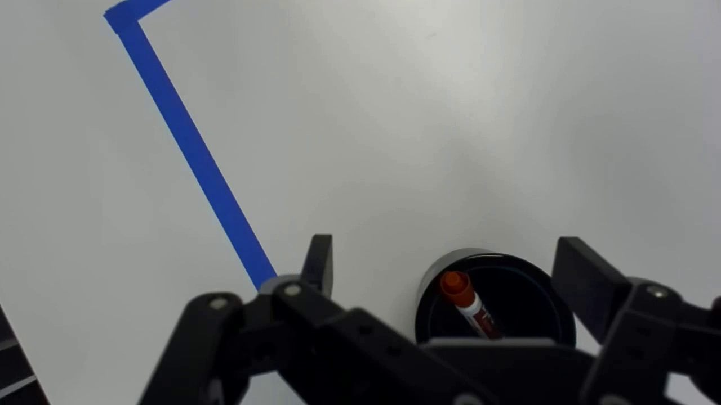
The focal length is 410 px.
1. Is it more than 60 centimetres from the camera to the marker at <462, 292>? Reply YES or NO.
NO
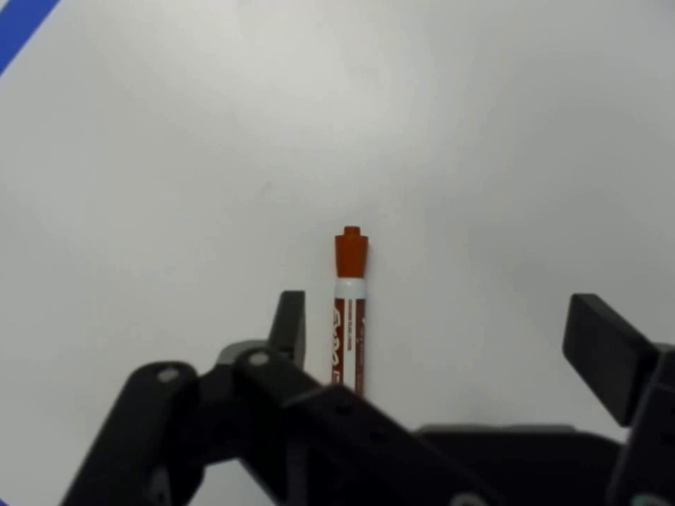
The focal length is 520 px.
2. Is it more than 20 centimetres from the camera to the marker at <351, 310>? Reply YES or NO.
YES
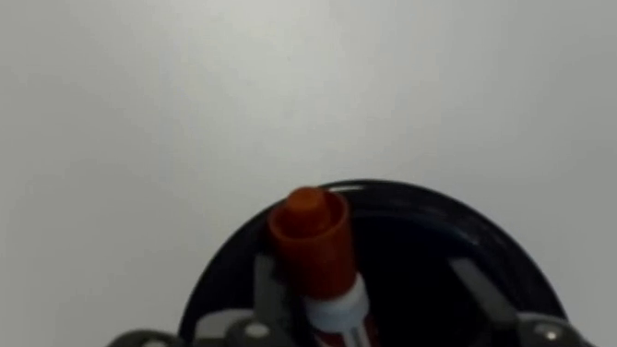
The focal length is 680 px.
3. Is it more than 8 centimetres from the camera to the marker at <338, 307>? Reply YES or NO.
YES
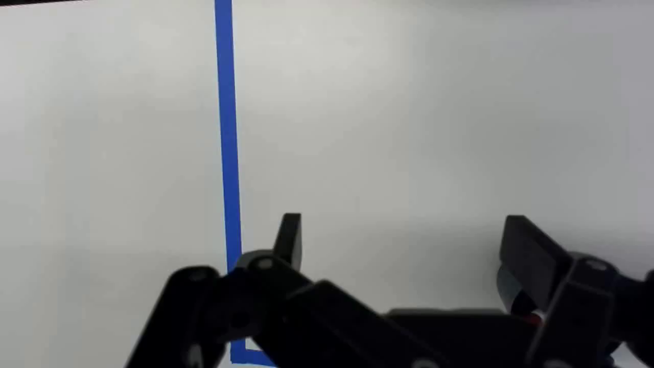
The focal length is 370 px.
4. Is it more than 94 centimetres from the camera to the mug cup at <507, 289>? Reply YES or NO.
NO
